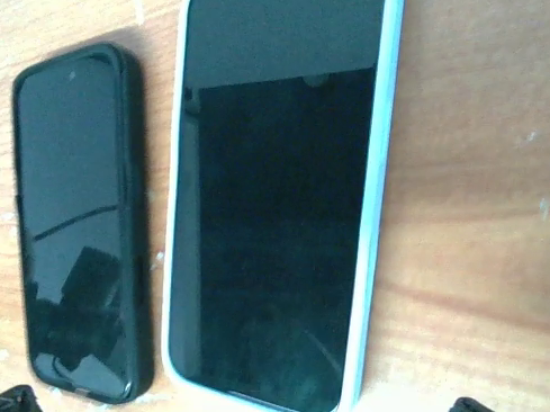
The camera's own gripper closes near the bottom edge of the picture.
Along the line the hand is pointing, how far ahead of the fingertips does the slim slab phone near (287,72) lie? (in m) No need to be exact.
0.08
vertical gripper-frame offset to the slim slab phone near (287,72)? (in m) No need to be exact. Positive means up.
0.06
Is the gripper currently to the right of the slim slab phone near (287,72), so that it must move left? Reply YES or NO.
NO
